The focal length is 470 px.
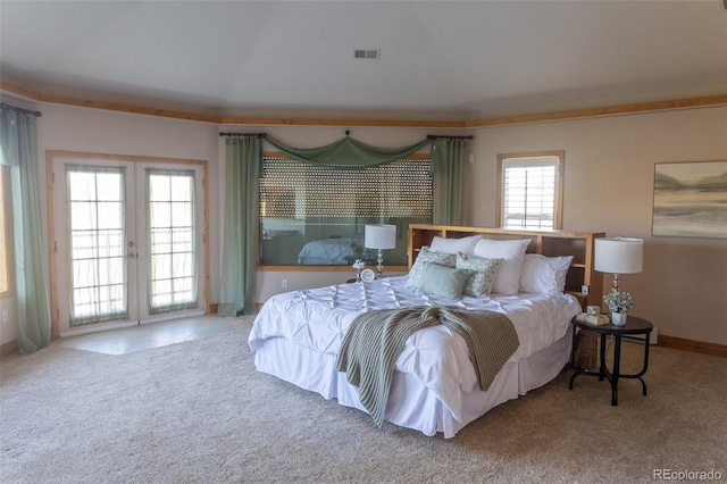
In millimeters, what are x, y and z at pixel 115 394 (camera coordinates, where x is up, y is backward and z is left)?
(-1168, -3605, 1897)

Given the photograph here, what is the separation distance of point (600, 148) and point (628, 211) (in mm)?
772

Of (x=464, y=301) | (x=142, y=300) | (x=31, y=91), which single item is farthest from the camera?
(x=142, y=300)

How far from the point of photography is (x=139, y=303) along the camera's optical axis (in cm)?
568

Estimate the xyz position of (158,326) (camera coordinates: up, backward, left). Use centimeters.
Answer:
(-101, -561, 244)

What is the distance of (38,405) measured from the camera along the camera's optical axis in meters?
3.41

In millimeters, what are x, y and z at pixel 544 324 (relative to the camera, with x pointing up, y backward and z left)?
(-647, -3705, -1423)

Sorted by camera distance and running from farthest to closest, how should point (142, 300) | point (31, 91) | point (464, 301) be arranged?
point (142, 300), point (31, 91), point (464, 301)

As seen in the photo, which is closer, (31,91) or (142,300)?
(31,91)

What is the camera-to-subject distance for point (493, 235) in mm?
5027

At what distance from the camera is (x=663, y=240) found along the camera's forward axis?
4.92 m

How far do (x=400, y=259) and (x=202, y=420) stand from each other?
368 centimetres

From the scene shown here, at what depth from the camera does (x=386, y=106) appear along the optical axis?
601cm

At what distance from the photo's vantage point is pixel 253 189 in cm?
614

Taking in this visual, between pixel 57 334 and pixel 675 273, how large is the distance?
21.6ft

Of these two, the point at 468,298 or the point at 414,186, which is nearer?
the point at 468,298

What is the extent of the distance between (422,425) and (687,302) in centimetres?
358

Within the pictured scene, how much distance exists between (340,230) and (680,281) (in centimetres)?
392

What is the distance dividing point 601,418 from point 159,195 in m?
5.14

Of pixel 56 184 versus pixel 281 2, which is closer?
pixel 281 2

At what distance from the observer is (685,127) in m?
4.75

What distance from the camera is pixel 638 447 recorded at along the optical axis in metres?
2.88

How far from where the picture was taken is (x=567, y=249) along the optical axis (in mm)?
4480
